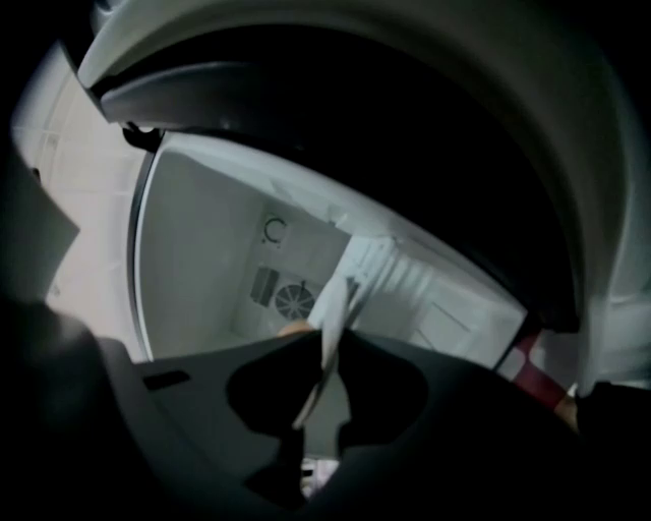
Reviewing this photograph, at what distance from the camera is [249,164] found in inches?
2.89

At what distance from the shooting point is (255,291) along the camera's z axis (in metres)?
0.305

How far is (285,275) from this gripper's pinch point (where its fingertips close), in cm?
20.8

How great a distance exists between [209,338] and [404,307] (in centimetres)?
41.8

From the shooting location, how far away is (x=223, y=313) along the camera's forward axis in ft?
0.905

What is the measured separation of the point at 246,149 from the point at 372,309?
0.333m

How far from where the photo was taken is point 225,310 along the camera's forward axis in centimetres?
28.0

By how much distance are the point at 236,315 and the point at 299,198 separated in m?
0.333

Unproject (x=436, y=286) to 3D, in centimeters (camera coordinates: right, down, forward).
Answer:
(21.1, 5.7, 25.9)

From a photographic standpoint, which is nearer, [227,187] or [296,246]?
[227,187]

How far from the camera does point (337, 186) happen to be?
75 mm

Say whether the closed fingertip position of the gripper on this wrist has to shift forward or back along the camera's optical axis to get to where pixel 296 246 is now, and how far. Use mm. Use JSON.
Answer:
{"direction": "forward", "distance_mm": 181}

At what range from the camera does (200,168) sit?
10.9cm

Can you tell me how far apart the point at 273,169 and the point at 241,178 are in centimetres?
6.3

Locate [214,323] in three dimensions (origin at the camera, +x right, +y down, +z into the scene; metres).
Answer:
(-0.228, 0.131, 0.251)

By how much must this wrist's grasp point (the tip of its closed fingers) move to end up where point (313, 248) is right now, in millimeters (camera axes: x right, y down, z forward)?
(-21, -69, 182)

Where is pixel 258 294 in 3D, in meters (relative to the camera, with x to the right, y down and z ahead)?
(-0.149, 0.080, 0.306)

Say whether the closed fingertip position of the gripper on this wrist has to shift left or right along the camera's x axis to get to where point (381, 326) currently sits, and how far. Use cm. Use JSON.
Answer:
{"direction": "right", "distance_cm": 12.7}

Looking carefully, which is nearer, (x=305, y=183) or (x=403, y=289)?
(x=305, y=183)

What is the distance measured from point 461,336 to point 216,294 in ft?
1.320

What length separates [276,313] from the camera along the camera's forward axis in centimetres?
31.4

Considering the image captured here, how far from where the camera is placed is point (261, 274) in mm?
298

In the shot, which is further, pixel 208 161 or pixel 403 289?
pixel 403 289

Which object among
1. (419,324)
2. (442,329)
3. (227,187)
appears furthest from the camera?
(419,324)

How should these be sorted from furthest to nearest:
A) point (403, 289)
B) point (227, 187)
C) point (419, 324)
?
point (403, 289) > point (419, 324) > point (227, 187)

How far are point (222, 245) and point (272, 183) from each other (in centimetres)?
16.6

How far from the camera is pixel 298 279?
29.9cm
